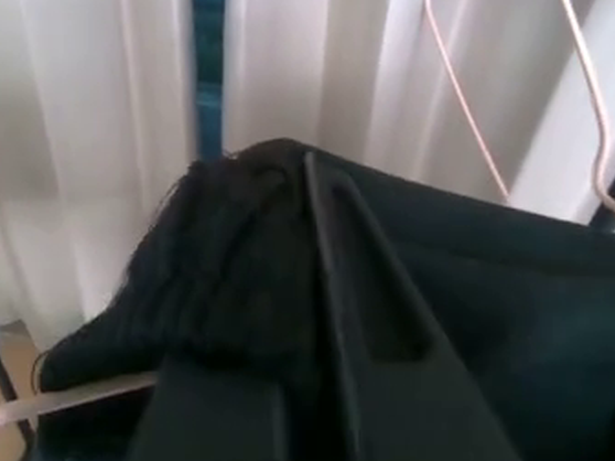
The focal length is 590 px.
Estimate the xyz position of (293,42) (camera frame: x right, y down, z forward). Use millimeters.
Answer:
(-15, -210, 652)

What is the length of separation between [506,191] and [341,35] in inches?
11.06

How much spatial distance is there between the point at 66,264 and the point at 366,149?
60.2cm

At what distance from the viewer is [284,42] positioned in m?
0.656

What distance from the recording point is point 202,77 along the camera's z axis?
0.709 meters

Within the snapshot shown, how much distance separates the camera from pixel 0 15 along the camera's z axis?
0.669 metres

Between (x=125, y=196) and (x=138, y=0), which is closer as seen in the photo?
(x=138, y=0)

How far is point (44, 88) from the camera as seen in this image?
2.417ft

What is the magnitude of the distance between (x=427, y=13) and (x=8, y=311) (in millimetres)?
1040

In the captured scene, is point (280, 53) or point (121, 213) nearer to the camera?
point (280, 53)

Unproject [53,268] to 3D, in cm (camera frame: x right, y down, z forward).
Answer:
(-46.0, 6.9, 103.1)

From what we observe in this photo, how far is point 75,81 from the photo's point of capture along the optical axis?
28.34 inches

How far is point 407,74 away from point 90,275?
674 mm

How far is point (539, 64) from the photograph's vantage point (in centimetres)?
61.7

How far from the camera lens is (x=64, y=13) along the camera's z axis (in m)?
0.654

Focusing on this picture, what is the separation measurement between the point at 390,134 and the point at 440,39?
0.138m

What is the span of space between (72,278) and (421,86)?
72.8 cm

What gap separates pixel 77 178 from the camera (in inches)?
33.50

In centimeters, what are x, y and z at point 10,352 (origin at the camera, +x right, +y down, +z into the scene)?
(-66.6, 27.5, 126.6)

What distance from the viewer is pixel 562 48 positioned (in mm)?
598

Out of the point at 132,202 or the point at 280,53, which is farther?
the point at 132,202
